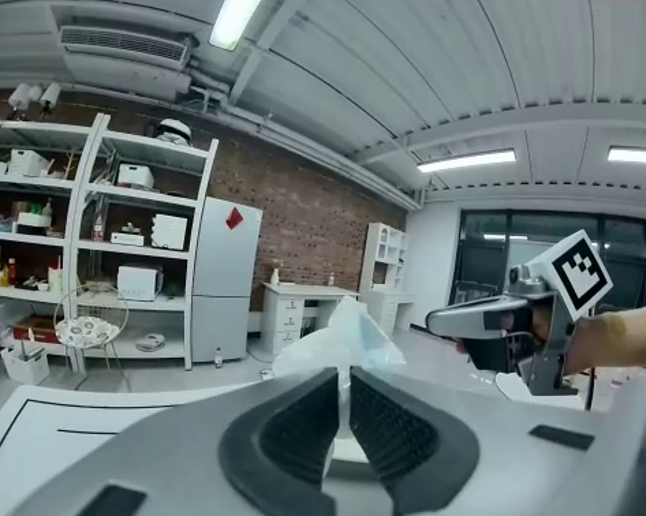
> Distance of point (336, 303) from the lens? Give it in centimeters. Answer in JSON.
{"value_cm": 265.8}
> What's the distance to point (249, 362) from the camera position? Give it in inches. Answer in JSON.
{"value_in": 74.9}
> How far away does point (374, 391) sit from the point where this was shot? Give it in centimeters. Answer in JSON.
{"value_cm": 7.1}
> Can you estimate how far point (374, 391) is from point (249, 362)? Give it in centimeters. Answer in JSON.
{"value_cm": 222.9}
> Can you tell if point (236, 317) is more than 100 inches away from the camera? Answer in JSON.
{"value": false}
